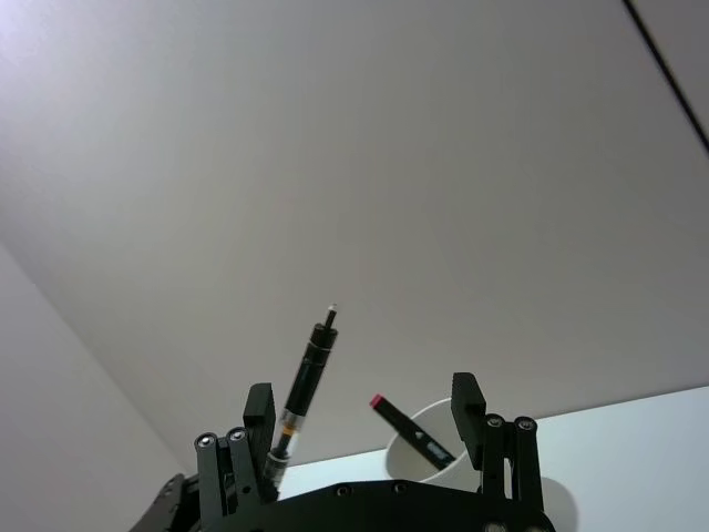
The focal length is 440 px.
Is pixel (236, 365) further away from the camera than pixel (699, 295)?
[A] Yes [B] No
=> [A]
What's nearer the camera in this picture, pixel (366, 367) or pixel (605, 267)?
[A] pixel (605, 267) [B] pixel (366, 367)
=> [A]
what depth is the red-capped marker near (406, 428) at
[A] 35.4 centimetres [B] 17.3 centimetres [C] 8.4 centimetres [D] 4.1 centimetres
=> [A]
